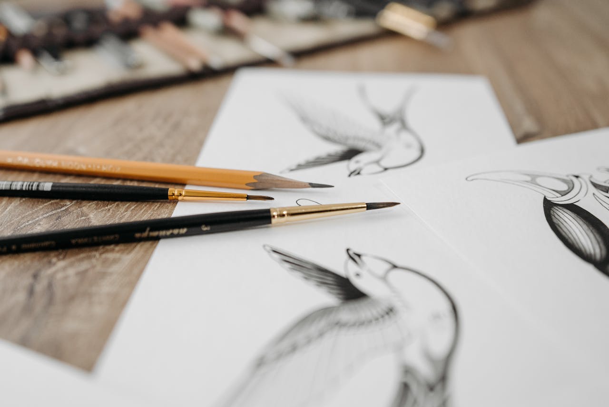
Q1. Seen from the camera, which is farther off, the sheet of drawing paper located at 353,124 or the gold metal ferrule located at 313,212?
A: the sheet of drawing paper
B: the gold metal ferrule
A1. A

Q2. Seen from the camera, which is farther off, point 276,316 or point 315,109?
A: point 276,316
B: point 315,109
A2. B

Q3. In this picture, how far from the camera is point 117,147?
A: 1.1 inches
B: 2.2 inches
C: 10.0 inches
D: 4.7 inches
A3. C

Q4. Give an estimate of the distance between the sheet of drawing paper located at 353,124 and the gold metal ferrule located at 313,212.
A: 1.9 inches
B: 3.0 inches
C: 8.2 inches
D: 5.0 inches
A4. B

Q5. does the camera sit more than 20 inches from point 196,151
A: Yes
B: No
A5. B

